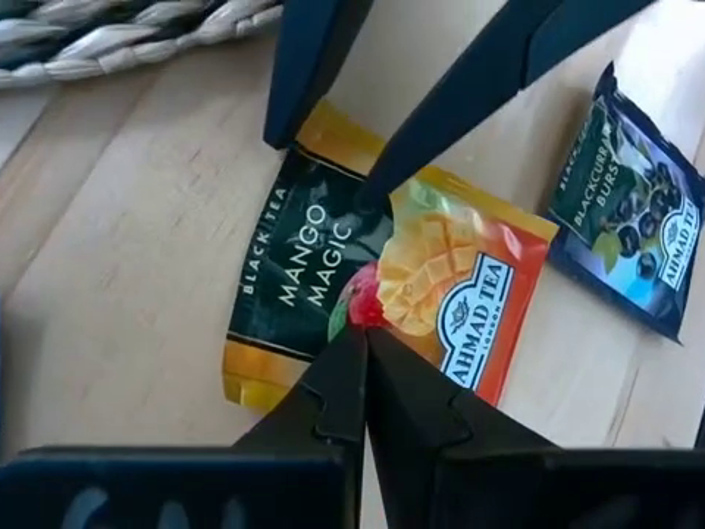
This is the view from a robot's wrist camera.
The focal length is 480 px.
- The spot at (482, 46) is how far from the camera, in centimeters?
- 8.2 centimeters
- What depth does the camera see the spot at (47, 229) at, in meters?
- 0.097 meters
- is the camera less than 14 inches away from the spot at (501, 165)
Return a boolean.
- true
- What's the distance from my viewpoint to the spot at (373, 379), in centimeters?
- 8.9 centimeters
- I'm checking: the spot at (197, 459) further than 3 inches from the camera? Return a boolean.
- false
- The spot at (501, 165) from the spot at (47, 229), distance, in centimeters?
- 12.8 centimeters
